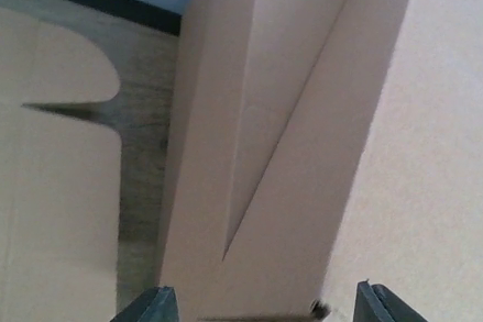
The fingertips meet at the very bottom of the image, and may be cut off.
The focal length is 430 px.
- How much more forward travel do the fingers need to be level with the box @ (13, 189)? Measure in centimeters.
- 13.3 centimeters
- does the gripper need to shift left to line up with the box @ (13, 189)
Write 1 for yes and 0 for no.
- 1
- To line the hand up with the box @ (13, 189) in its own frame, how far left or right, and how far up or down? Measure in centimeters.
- left: 13.8 centimeters, down: 4.5 centimeters
